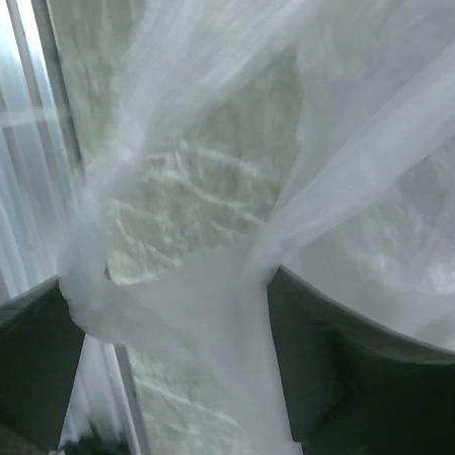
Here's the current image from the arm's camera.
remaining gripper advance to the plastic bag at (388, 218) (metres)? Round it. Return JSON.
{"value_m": 0.07}
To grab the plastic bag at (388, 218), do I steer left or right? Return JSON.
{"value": "right"}
